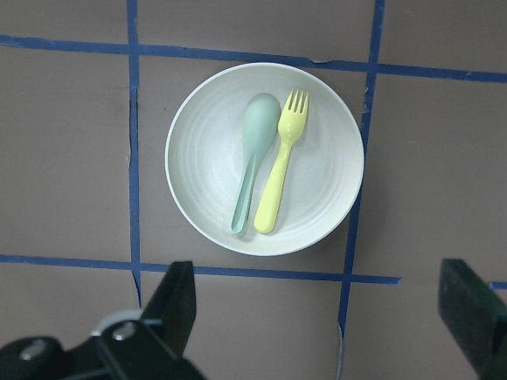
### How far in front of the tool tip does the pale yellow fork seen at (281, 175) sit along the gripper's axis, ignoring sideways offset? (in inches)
10.4

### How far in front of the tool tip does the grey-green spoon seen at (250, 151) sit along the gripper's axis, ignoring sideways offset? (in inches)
10.2

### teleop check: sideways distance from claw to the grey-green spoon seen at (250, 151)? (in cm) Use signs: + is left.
5.4

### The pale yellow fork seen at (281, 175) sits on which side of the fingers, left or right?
left

